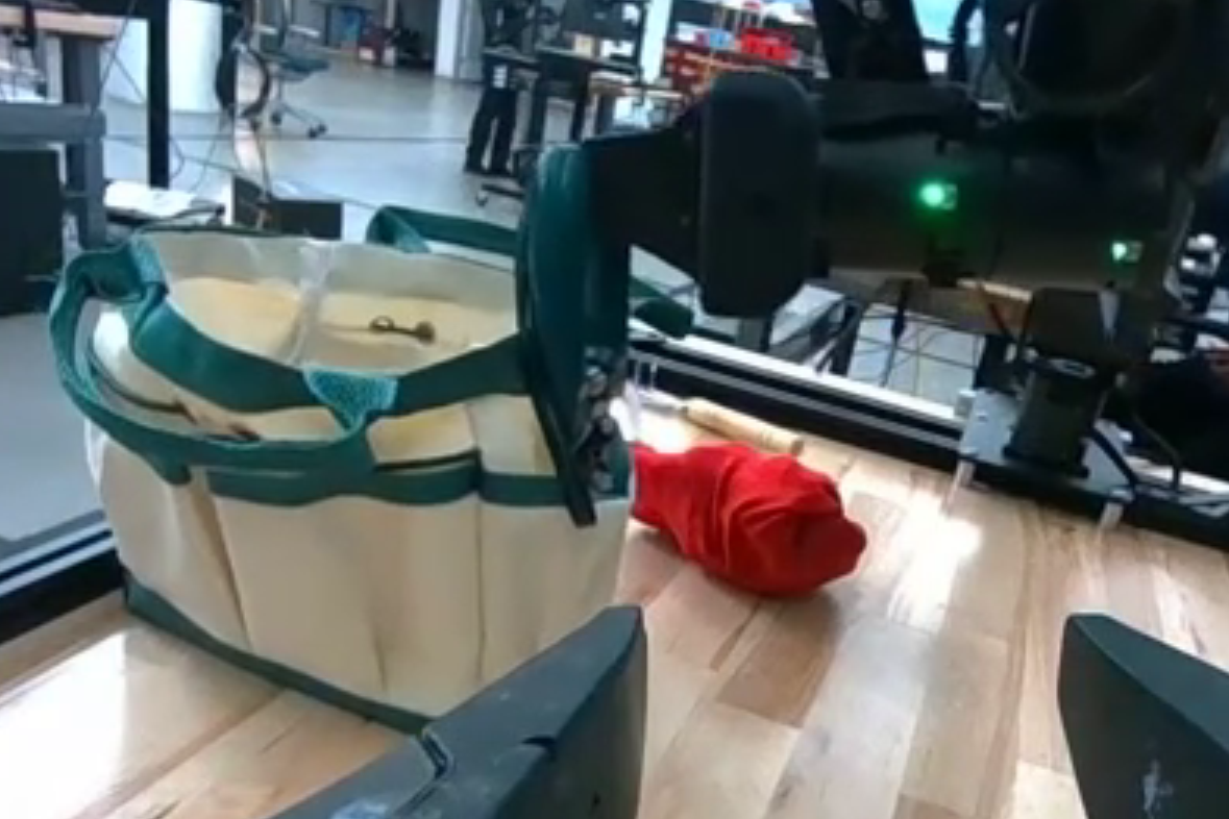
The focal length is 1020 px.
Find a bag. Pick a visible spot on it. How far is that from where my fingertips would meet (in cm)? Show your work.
Where the fingertips would meet: pixel (860, 675), depth: about 11.0 cm
Bag: pixel (339, 395), depth: about 30.4 cm
Ahead = object depth - fingertip depth = 30.4 - 11.0 = 19.4 cm
Right of the fingertips: about -13.9 cm
Down from the fingertips: about -5.0 cm
Total distance = sqrt(ahead^2 + right^2 + down^2) = sqrt(19.4^2 + (-13.9)^2 + (-5.0)^2) = 24.4 cm
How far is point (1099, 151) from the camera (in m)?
0.307
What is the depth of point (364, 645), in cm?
36.3
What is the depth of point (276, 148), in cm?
397.4
